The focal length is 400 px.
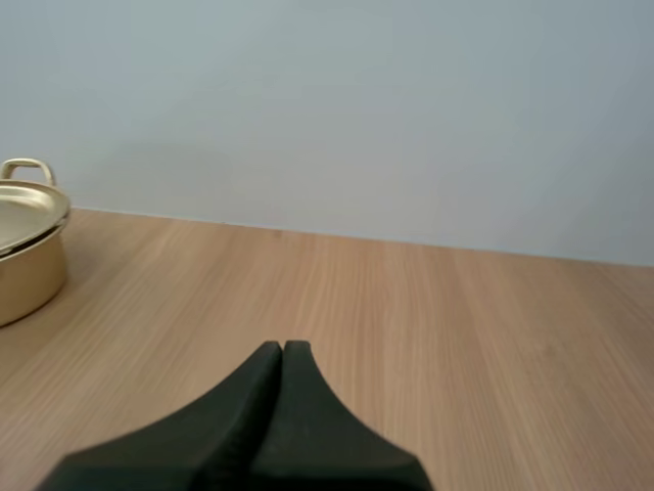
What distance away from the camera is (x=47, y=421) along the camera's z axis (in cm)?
24.8

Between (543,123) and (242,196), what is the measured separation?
339mm

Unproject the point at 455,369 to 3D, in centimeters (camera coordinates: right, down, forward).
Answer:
(9.9, 9.4, 30.9)

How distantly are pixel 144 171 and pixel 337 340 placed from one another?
0.320 meters

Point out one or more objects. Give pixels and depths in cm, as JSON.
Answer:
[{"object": "pot", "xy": [30, 247], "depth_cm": 31.1}]

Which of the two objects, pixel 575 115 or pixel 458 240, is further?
pixel 458 240

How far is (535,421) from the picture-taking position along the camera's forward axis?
272 millimetres

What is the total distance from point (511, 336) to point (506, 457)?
12.4 centimetres

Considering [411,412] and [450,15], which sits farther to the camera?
[450,15]

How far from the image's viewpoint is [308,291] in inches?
15.15

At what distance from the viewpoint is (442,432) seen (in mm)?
261

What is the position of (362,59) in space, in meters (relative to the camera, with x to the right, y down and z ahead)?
(0.032, -0.185, 0.385)

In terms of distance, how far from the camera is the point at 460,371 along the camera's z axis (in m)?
0.307

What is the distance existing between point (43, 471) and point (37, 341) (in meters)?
0.118

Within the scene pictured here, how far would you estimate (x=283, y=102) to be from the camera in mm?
415

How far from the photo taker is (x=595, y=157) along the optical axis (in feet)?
1.360

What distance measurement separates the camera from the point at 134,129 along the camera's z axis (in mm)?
447

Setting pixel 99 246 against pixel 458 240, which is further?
pixel 458 240
